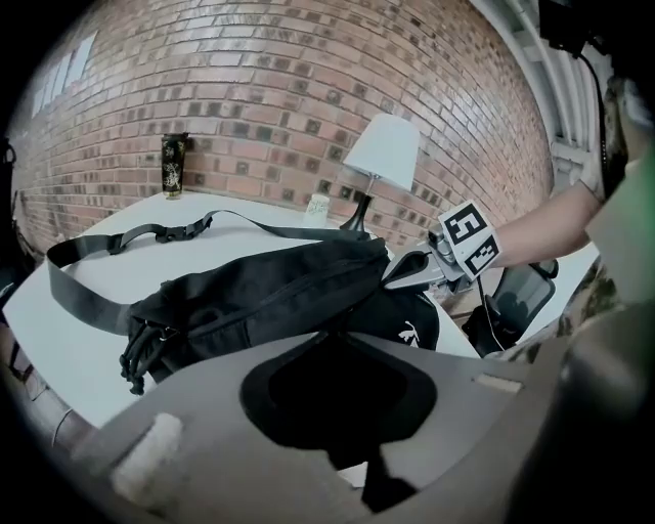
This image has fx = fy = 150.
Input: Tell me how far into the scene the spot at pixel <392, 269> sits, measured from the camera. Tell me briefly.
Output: Around 0.260 metres.
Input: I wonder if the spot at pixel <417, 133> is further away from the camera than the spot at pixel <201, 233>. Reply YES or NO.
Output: YES
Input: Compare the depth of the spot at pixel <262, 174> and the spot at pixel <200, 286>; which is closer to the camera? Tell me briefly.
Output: Closer: the spot at pixel <200, 286>
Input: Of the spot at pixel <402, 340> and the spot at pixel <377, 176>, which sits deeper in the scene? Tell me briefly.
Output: Farther: the spot at pixel <377, 176>
